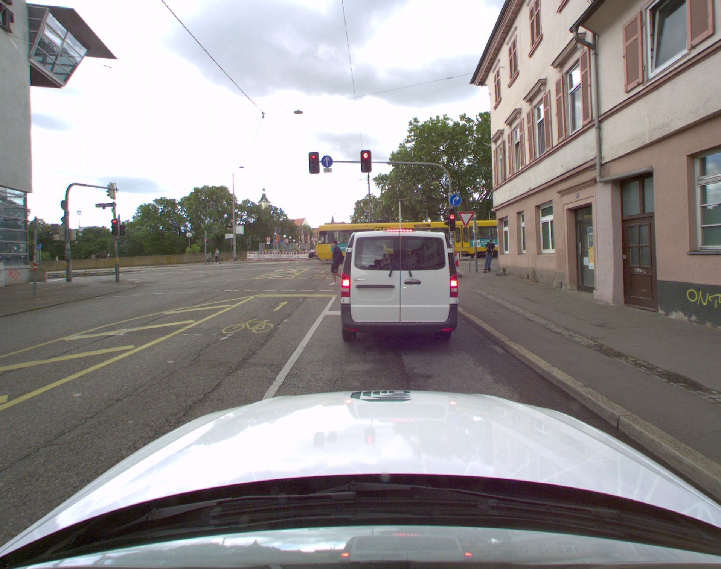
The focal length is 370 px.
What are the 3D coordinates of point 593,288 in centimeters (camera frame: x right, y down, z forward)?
(653, 9, 996)

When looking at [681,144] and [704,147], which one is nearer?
[704,147]

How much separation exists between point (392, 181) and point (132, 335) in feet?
129

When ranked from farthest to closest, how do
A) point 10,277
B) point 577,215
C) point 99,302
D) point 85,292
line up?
point 10,277 > point 85,292 > point 99,302 > point 577,215

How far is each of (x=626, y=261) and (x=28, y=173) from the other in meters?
25.2

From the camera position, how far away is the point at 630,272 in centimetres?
851

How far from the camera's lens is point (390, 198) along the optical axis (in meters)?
44.7

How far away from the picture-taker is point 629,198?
8.35 meters

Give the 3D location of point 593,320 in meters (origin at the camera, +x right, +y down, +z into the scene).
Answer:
(4.76, 0.71, 7.33)

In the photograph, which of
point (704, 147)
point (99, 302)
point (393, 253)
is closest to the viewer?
point (393, 253)

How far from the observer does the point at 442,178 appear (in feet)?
165

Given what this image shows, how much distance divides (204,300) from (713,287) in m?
12.0

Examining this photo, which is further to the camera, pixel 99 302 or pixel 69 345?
pixel 99 302

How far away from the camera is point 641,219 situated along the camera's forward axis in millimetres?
8038

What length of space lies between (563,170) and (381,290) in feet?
28.9

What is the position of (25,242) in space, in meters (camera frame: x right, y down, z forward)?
(-17.52, -2.24, 19.82)

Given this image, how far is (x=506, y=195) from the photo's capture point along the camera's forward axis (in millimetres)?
16744

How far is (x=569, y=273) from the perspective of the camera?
11.1 m

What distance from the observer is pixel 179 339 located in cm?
670

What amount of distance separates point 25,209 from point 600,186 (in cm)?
2623

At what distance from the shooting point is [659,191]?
709 centimetres

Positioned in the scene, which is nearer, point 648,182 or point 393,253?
point 393,253

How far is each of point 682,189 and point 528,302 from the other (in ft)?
13.7
